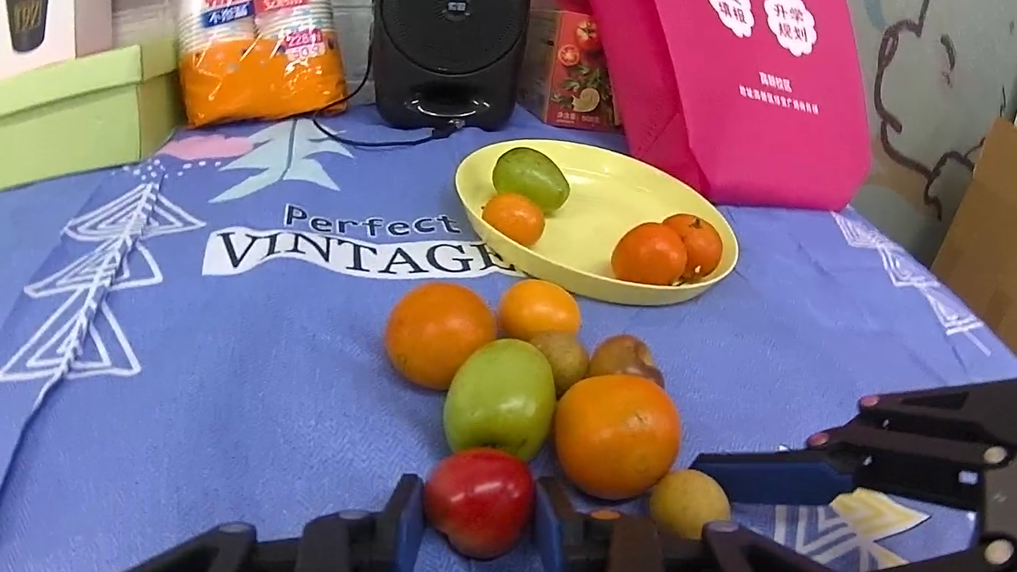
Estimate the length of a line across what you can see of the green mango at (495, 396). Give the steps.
Actual size ≈ 3.6 cm
Endpoints: (448, 391), (555, 404)
Apparent size = sqrt((555 - 448)^2 + (404 - 391)^2) = 108 px
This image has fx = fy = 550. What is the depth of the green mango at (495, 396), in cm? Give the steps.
Depth = focal length * actual size / apparent size = 550 * 3.6 / 108 = 18.3 cm
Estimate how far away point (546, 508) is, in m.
0.130
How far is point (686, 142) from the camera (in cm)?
35.3
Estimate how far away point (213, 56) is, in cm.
36.9
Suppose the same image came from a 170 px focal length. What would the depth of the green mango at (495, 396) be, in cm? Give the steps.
Depth = focal length * actual size / apparent size = 170 * 3.6 / 108 = 5.7 cm
